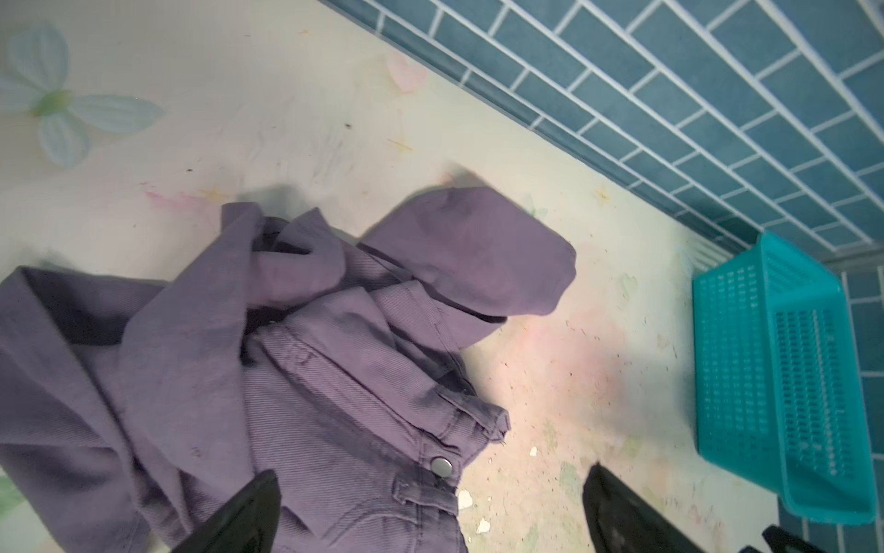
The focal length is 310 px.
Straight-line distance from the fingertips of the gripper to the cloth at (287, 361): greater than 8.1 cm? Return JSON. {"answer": true}
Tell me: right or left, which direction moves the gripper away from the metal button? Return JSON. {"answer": "left"}
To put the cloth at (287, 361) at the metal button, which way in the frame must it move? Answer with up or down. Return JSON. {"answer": "down"}
